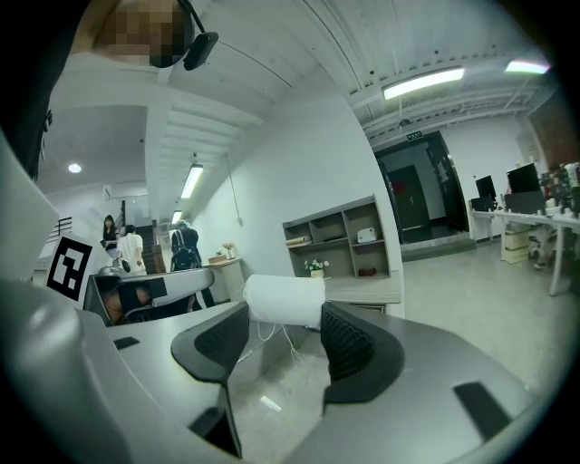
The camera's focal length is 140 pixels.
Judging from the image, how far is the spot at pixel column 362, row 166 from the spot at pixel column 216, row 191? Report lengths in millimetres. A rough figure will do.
About 2518 millimetres.
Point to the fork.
No fork in view.
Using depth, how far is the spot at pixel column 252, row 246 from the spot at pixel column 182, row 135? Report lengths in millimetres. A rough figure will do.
About 1862 millimetres.
